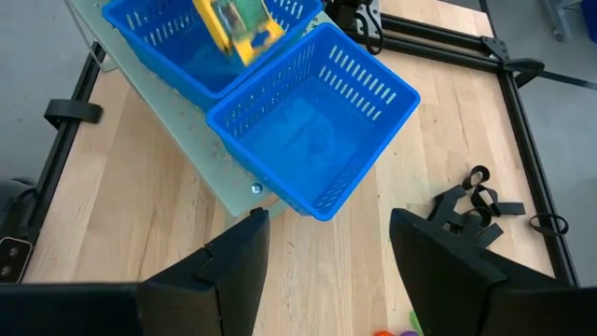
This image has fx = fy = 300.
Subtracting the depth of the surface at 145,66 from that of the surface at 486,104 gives 32.0 centimeters.
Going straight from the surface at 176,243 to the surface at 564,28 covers 318.7 centimeters.
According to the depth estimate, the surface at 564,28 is 232.3 centimeters from the camera.
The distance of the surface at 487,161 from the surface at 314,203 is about 43.0 centimeters.
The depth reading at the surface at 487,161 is 53.3 centimeters.
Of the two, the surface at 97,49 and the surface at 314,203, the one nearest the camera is the surface at 314,203.
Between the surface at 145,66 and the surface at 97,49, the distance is 23.0 centimeters.
